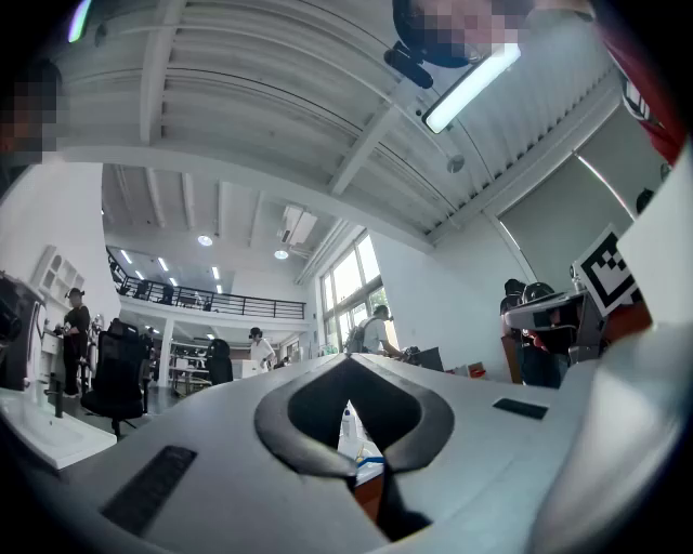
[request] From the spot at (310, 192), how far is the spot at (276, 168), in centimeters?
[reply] Around 42.4 centimeters.
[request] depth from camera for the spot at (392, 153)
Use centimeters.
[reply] Estimated at 152.0 centimeters.
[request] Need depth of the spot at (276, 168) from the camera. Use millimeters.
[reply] 1403 millimeters or so.
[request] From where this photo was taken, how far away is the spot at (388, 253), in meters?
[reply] The spot at (388, 253) sits about 3.789 meters away.
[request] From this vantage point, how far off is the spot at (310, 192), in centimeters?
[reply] Roughly 155.0 centimeters from the viewpoint.
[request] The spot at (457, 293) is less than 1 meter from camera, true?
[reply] no
